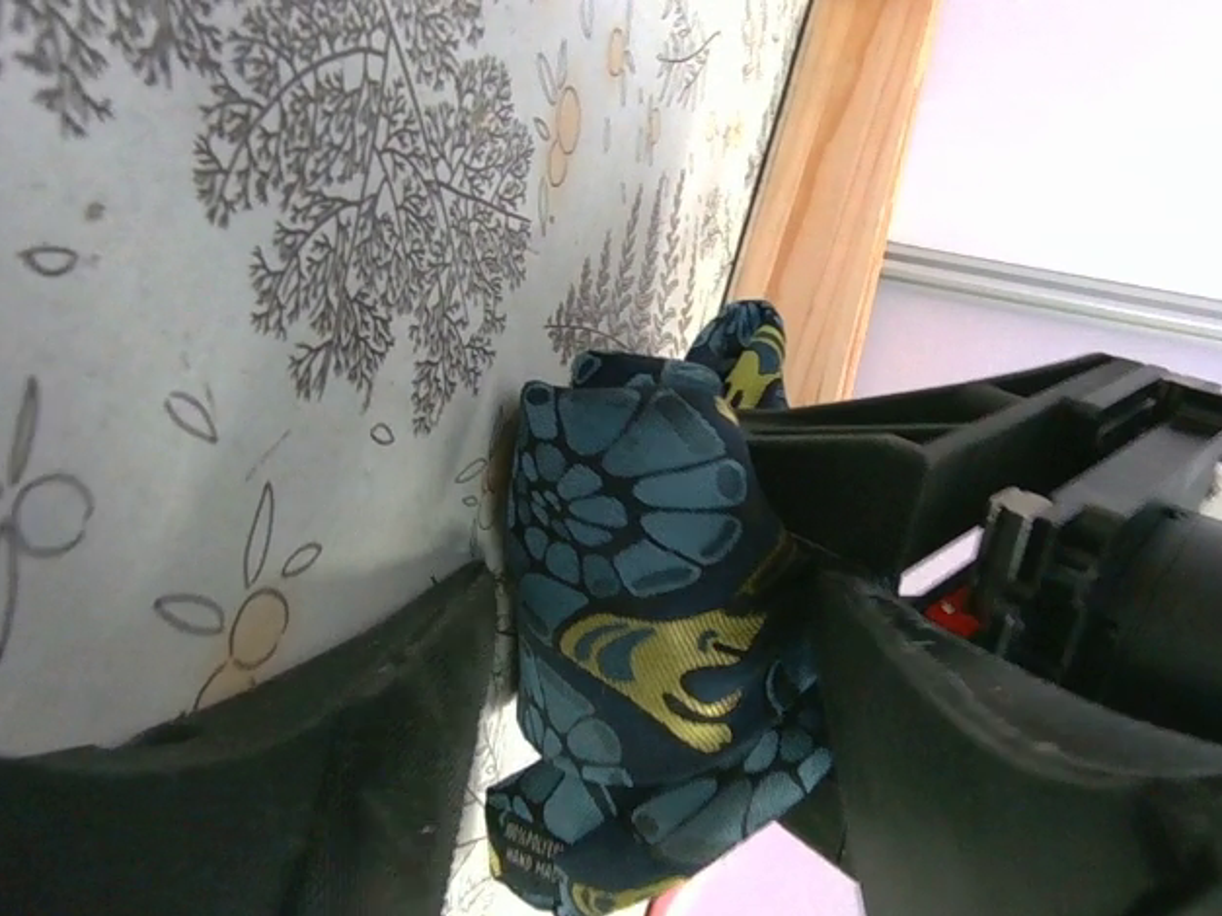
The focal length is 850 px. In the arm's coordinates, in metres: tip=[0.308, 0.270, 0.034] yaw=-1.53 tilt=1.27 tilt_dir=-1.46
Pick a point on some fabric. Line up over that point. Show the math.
Fabric: pixel (671, 716)
Spot straight below the gripper: (654, 581)
Error right in the picture ≈ -0.019 m (measured in the arm's xy plane; from this camera angle, the point appears right of the landing spot)
Error up in the picture ≈ -0.009 m
Picture right, in the arm's axes = (cos(yaw), sin(yaw)) = (cos(-1.53), sin(-1.53)) = (0.041, -0.999)
Picture up, in the arm's axes = (-sin(yaw), cos(yaw)) = (0.999, 0.041)
Move = error right × picture right + error up × picture up = -0.019 × (0.041, -0.999) + (-0.009) × (0.999, 0.041) = (-0.010, 0.019) m
New position = tip + move = (0.308, 0.270) + (-0.010, 0.019) = (0.298, 0.289) m
Distance to move = √((-0.010)² + 0.019²) = 0.021 m
Lined up before the move (within 0.02 m)? 0.021 ≥ 0.02, so no
